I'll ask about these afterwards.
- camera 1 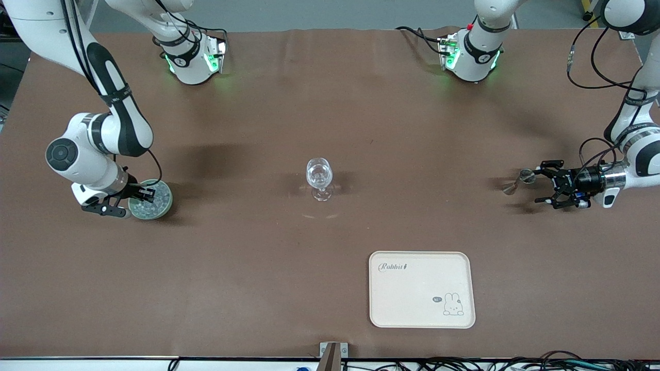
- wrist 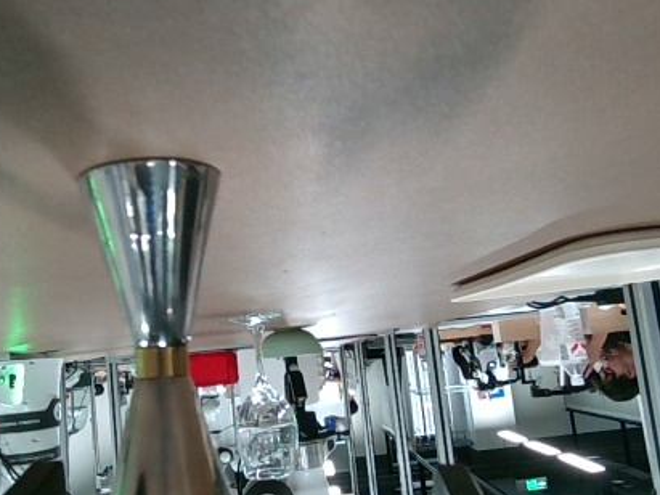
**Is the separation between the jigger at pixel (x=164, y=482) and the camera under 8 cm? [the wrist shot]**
no

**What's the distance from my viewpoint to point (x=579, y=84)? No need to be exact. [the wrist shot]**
about 14 cm

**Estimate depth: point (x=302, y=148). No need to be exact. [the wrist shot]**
about 17 cm

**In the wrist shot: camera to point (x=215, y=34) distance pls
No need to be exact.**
about 10 cm

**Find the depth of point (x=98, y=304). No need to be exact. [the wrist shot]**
about 47 cm

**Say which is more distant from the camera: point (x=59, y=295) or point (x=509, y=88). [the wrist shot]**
point (x=59, y=295)

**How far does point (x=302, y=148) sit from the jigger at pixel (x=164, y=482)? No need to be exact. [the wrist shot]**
about 9 cm

